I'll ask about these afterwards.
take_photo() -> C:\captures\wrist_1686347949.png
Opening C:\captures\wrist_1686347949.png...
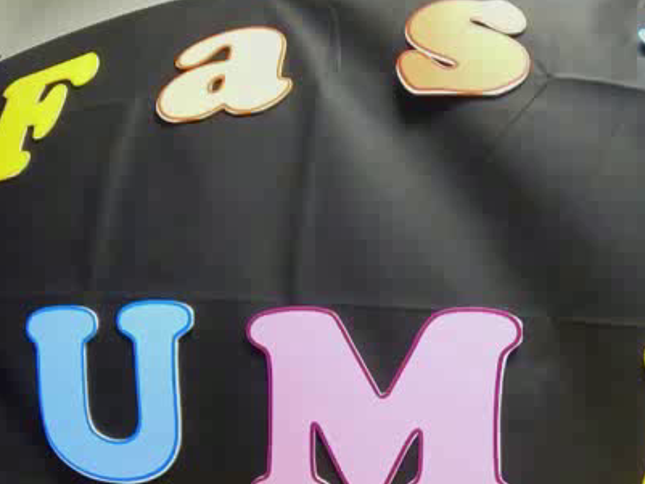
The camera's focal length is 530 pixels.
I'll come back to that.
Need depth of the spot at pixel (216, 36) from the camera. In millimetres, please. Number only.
839
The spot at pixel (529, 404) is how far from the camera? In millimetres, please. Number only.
549
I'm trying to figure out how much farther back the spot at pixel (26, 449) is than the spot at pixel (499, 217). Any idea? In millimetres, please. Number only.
103
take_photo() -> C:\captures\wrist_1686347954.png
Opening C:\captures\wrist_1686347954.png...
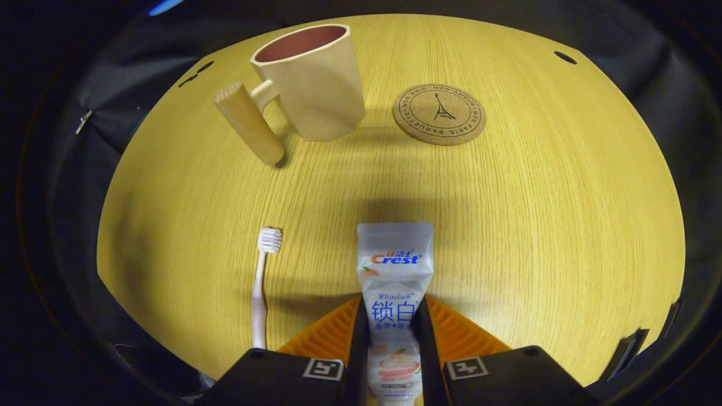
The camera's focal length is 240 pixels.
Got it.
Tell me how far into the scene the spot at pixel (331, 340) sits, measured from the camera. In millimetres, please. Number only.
92
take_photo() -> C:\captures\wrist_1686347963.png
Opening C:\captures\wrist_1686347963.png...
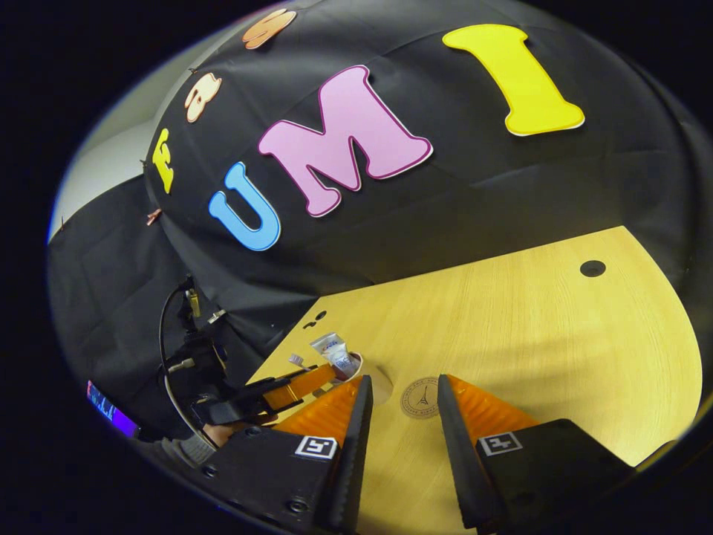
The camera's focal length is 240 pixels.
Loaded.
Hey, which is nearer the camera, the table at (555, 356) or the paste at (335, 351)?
table
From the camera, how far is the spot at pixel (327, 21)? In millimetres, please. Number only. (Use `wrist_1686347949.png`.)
795
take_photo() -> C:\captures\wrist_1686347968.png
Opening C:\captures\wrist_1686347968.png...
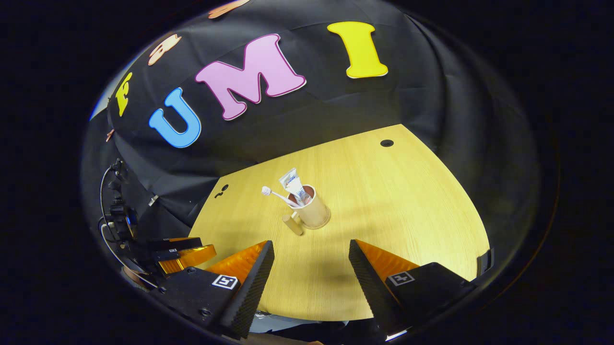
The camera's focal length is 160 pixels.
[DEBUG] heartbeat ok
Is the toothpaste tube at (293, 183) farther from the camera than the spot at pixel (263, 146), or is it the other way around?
spot at pixel (263, 146)
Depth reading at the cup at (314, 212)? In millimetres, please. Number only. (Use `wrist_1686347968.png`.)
347
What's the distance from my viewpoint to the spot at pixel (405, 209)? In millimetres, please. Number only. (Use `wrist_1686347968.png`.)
308
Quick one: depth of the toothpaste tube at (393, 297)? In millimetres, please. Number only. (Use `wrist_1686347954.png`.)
120
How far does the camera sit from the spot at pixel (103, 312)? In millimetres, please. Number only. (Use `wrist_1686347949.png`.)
741
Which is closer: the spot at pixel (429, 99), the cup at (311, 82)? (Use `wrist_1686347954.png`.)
cup at (311, 82)
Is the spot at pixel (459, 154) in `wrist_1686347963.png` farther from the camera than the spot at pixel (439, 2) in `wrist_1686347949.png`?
No
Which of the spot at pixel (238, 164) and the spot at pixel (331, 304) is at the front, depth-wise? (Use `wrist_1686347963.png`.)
spot at pixel (238, 164)
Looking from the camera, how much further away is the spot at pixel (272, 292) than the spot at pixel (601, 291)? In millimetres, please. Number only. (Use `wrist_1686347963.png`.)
822
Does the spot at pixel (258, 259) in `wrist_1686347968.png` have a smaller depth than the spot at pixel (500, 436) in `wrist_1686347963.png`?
No
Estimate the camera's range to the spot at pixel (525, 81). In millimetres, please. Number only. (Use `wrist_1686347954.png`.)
197
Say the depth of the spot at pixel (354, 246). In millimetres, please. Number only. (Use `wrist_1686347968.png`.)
129
